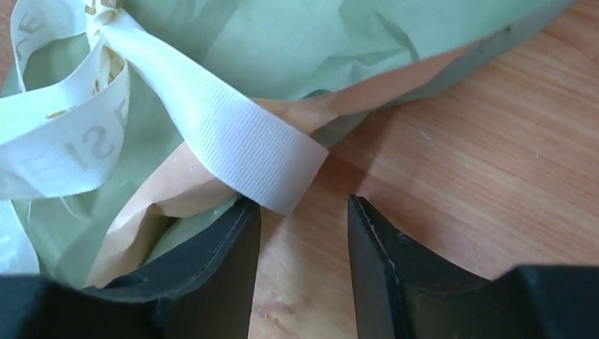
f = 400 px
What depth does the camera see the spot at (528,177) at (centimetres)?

15.0 cm

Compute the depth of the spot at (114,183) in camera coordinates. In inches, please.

7.4 in

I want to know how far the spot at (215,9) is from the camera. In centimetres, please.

18.4 cm

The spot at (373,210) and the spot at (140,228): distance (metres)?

0.087 m

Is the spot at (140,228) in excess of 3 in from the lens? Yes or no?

yes

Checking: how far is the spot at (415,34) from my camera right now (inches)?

6.3 in

